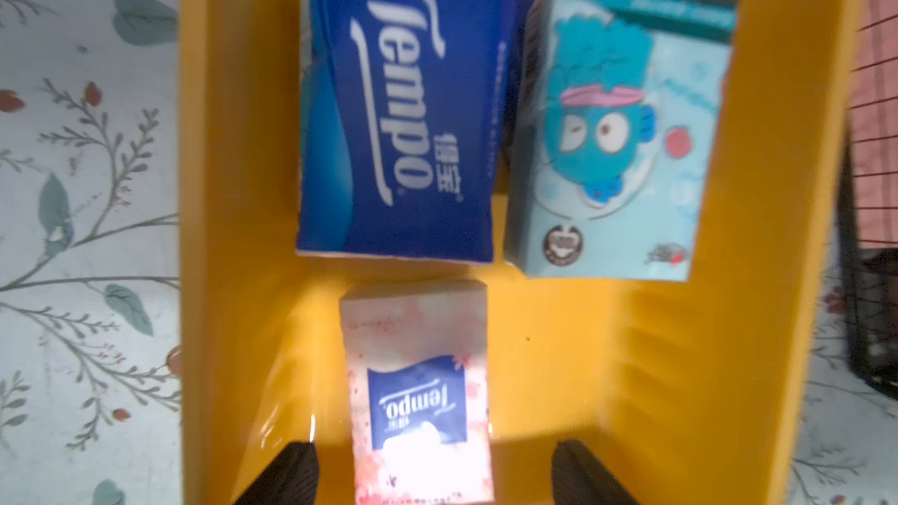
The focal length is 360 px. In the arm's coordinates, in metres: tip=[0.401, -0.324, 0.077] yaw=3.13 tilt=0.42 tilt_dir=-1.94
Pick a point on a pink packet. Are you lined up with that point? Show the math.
Pink packet: at (413, 329)
Going straight down, the gripper lands at: (416, 408)
Offset right in the picture ≈ -0.001 m
Offset up in the picture ≈ 0.025 m
Picture right, in the arm's axes = (cos(yaw), sin(yaw)) = (cos(3.13), sin(3.13)) = (-1.000, 0.012)
Picture up, in the arm's axes = (-sin(yaw), cos(yaw)) = (-0.012, -1.000)
Move = offset right × picture right + offset up × picture up = -0.001 × (-1.000, 0.012) + 0.025 × (-0.012, -1.000) = (0.001, -0.025) m
Target = tip + move = (0.401, -0.324) + (0.001, -0.025) = (0.402, -0.349) m
Length of the move = √(0.001² + (-0.025)²) = 0.025 m
Lined up (within 0.02 m)? 0.025 ≥ 0.02, so no
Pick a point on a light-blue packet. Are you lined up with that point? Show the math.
Light-blue packet: at (629, 52)
Going straight down, the gripper lands at: (416, 408)
Offset right in the picture ≈ 0.050 m
Offset up in the picture ≈ 0.098 m
Picture right, in the arm's axes = (cos(yaw), sin(yaw)) = (cos(3.13), sin(3.13)) = (-1.000, 0.012)
Picture up, in the arm's axes = (-sin(yaw), cos(yaw)) = (-0.012, -1.000)
Move = offset right × picture right + offset up × picture up = 0.050 × (-1.000, 0.012) + 0.098 × (-0.012, -1.000) = (-0.051, -0.097) m
Target = tip + move = (0.401, -0.324) + (-0.051, -0.097) = (0.350, -0.421) m
Length of the move = √((-0.051)² + (-0.097)²) = 0.110 m
Lined up (within 0.02 m)? 0.110 ≥ 0.02, so no
